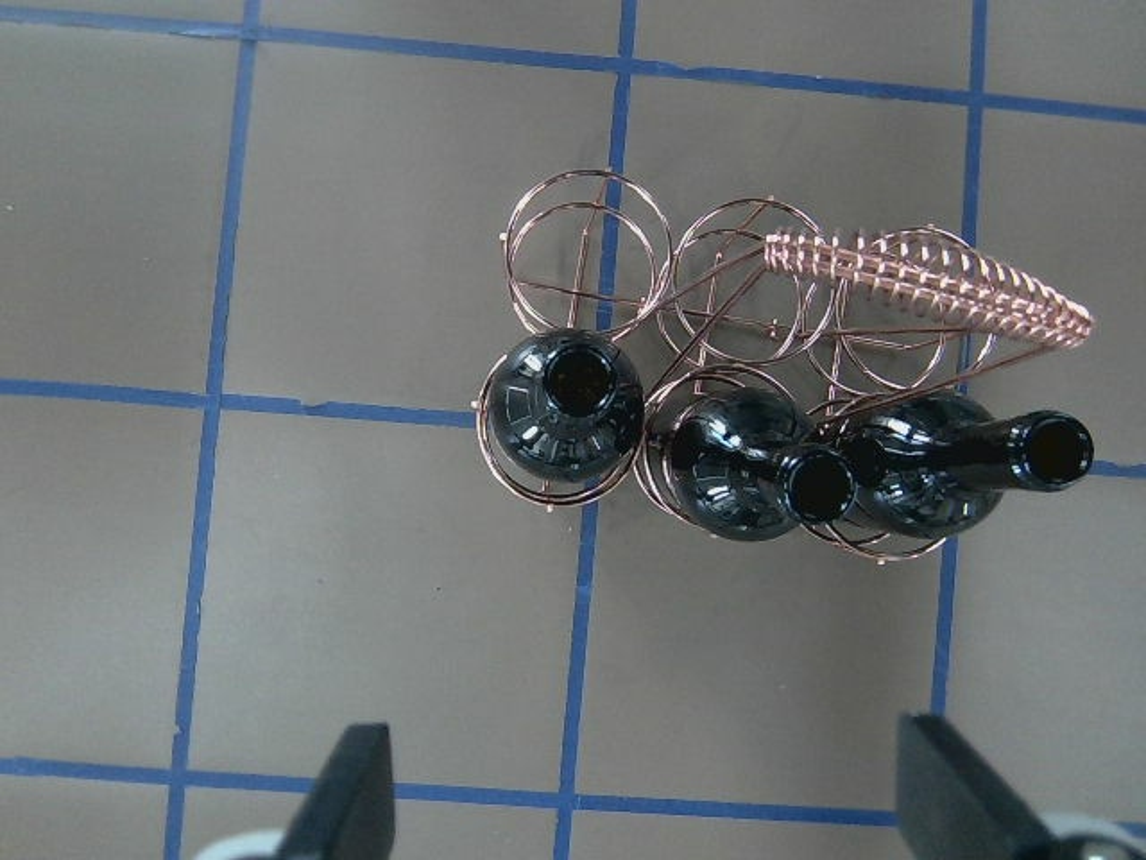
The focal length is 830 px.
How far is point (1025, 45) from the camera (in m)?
0.551
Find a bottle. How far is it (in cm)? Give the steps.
Pixel: (933, 461)
Endpoints: (942, 393), (983, 517)
Apparent size = √((983 − 942)² + (517 − 393)²) = 131 px
Actual size ≈ 5.8 cm
Distance = focal length × actual size ÷ apparent size = 830 × 5.8 ÷ 131 = 36.7 cm
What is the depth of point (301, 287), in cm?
52.7
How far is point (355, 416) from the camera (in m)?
0.527
